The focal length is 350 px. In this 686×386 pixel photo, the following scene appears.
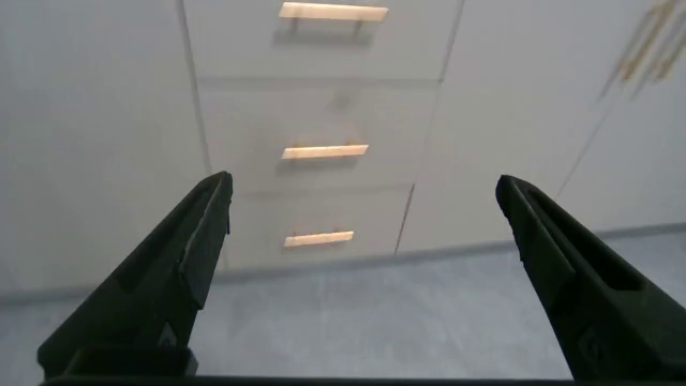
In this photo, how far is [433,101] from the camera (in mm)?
684

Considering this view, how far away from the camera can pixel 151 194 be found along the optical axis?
0.66m

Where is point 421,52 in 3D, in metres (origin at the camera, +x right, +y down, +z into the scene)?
(0.141, -0.244, 0.614)

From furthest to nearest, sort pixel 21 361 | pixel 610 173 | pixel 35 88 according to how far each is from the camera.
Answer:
pixel 610 173 > pixel 21 361 > pixel 35 88

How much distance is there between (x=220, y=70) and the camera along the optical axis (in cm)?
55.0

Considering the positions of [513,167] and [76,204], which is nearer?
[76,204]

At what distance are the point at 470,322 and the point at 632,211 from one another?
0.76m

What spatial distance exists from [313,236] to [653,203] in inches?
45.41

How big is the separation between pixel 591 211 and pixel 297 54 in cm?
104.1

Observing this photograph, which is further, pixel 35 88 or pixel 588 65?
pixel 588 65

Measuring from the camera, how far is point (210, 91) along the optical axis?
1.859ft

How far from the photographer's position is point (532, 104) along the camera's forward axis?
0.75 meters

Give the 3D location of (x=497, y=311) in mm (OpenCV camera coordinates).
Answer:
(411, 315, 917)

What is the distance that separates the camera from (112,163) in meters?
0.60

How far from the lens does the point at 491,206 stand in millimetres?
938

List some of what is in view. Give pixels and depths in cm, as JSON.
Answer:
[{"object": "drawers", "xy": [322, 150], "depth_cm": 67.7}]

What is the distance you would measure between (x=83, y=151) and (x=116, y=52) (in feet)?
0.61

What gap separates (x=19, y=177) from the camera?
22.84 inches
